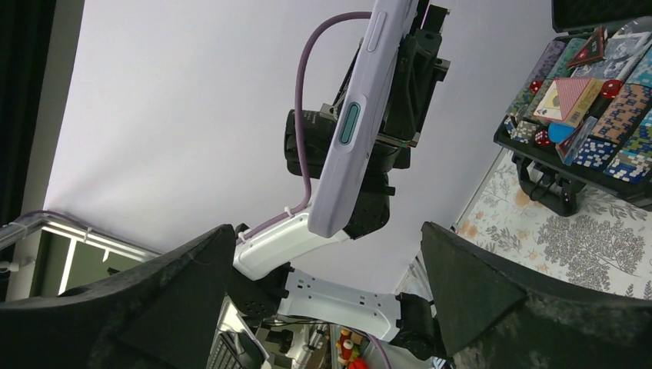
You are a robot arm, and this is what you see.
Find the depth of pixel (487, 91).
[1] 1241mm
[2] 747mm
2
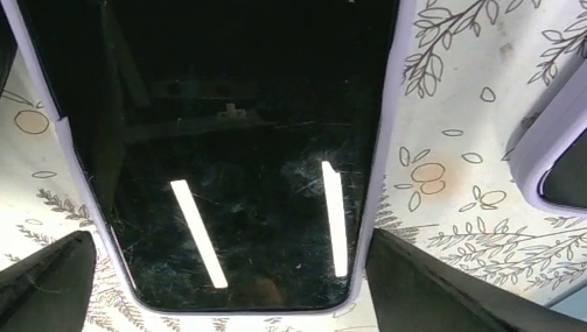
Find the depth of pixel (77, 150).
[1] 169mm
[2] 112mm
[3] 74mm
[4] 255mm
2
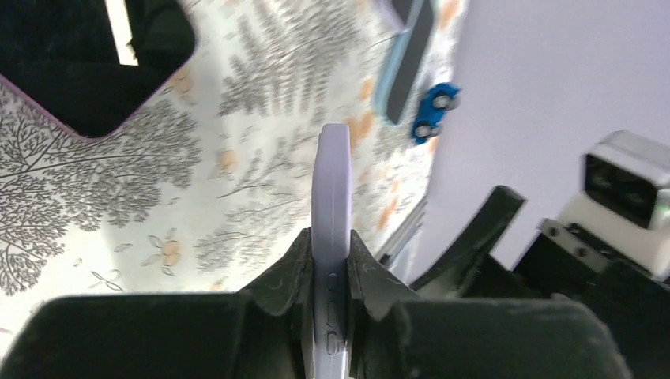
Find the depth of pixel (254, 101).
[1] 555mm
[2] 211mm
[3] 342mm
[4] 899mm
2
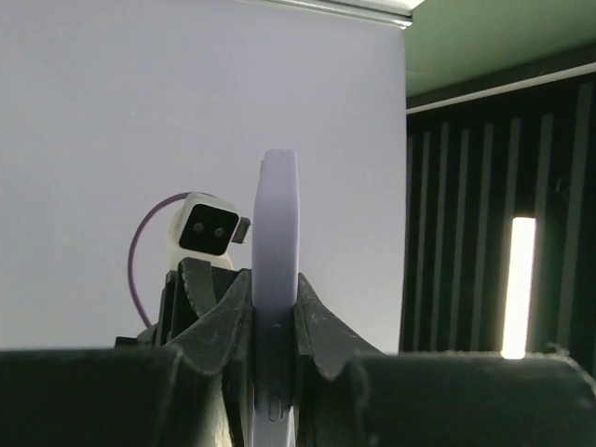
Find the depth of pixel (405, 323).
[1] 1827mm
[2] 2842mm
2
